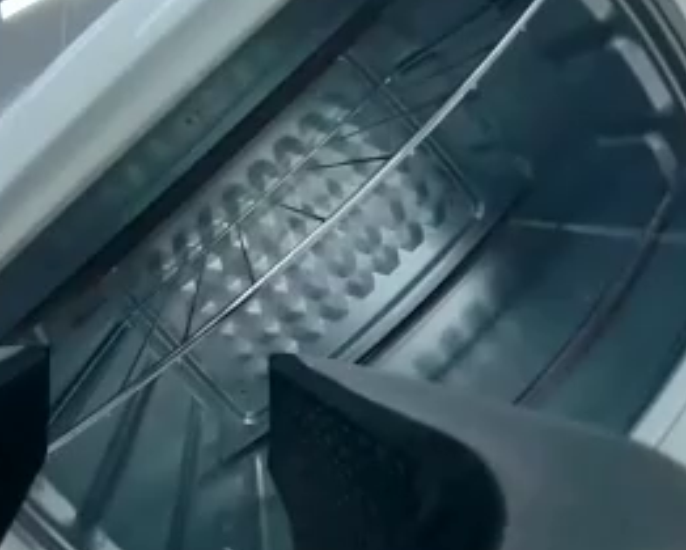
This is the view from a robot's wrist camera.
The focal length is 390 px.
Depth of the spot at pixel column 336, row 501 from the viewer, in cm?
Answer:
8.5
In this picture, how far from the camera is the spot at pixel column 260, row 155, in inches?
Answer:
13.0
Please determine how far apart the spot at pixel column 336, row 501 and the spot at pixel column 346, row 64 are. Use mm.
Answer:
335
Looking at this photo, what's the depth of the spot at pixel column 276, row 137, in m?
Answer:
0.331
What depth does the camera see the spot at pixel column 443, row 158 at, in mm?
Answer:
366
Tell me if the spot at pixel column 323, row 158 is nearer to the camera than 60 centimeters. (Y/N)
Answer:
Y
